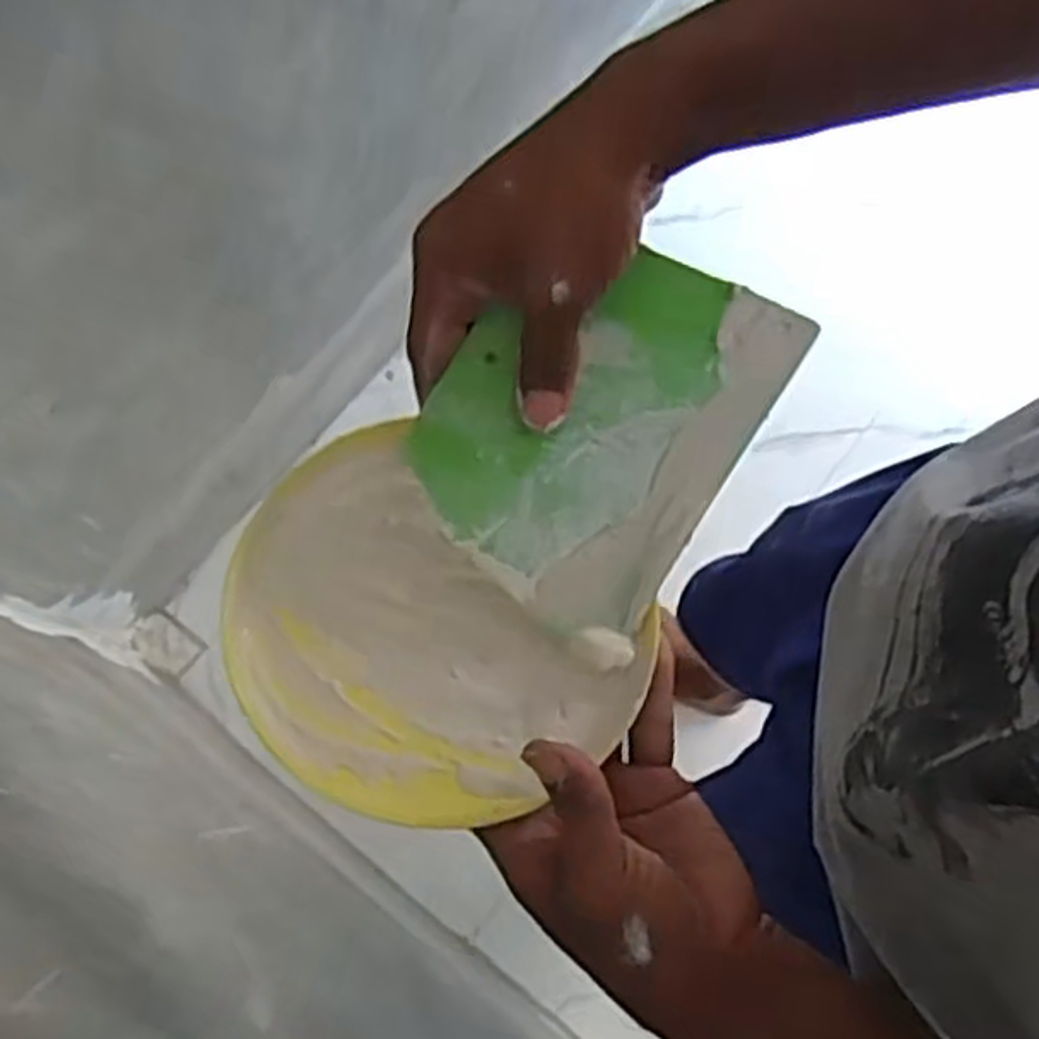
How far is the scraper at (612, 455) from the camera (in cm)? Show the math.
Opposite edges: (749, 289), (544, 623)
Real size ≈ 16.4 cm
Apparent size = sqrt((749 - 544)^2 + (623 - 289)^2) = 392 px
Focal length ≈ 1070 px
Distance from the camera = focal length * real size / apparent size = 1070 * 16.4 / 392 = 44.8 cm
